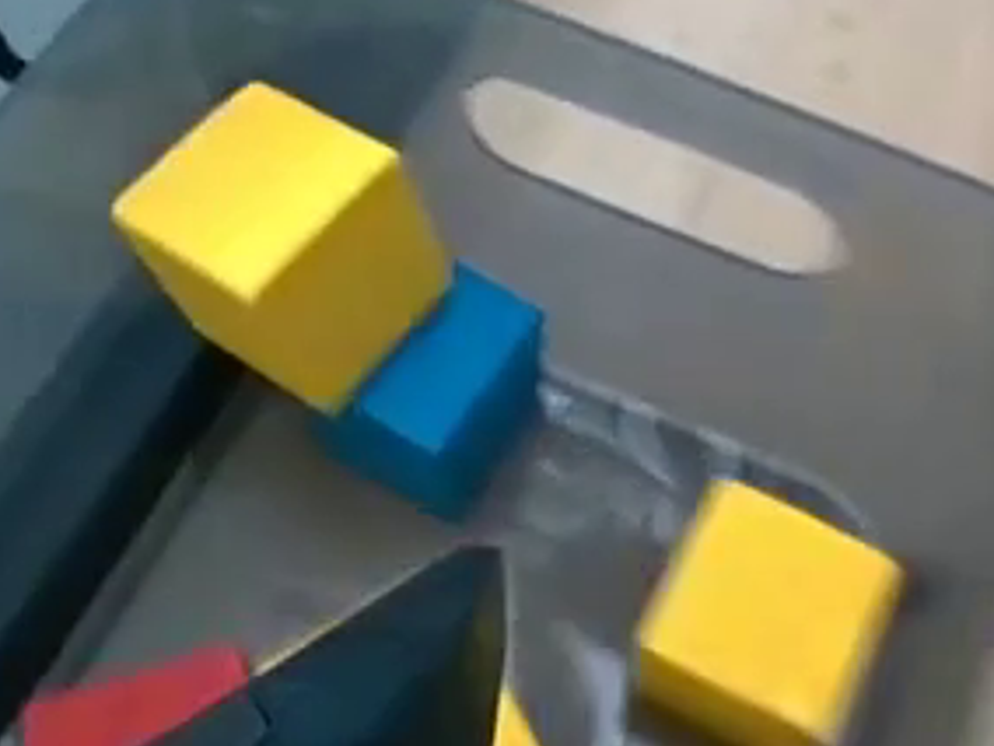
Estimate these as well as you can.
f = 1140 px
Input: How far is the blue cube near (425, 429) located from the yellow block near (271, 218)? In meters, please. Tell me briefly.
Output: Between the blue cube near (425, 429) and the yellow block near (271, 218), the distance is 0.040 meters.
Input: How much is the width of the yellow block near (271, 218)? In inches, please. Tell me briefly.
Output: The breadth of the yellow block near (271, 218) is about 1.6 inches.
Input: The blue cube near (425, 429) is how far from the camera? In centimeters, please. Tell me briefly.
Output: The depth of the blue cube near (425, 429) is 17.4 centimeters.
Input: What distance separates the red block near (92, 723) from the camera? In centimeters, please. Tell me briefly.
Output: From where the picture was taken, the red block near (92, 723) is about 15.0 centimeters away.
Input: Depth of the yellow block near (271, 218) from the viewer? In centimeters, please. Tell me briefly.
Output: In this image, the depth of the yellow block near (271, 218) is roughly 15.0 centimeters.
